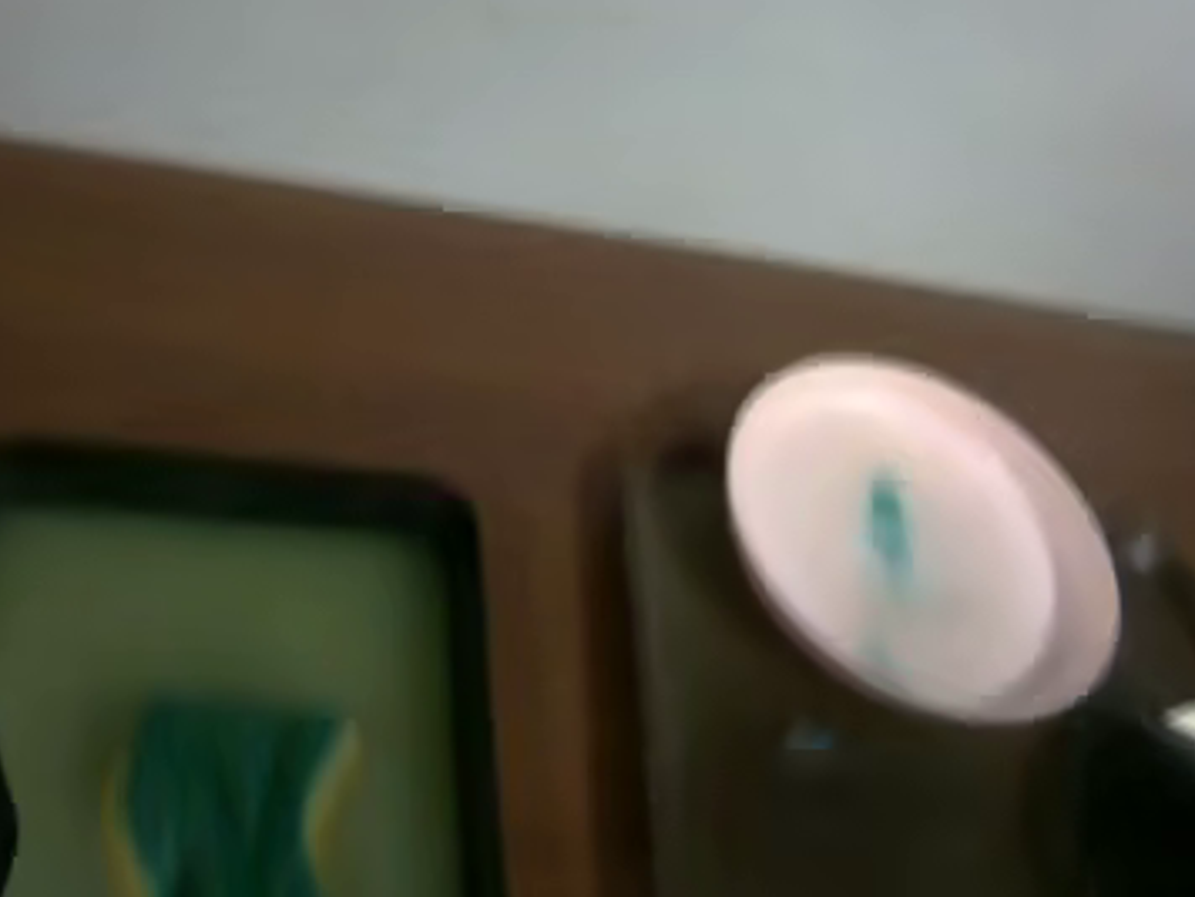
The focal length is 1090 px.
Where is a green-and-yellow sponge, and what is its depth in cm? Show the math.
Position in the image: (233, 771)
Opposite edges: (105, 844), (320, 844)
Size in the image = 320 - 105 = 215 px
Real size ≈ 6.1 cm
Depth = focal length · real size / size in the image = 1090 · 6.1 / 215 = 30.9 cm
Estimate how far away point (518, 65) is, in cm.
59.4
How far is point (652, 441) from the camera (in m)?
0.534
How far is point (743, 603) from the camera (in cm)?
47.1
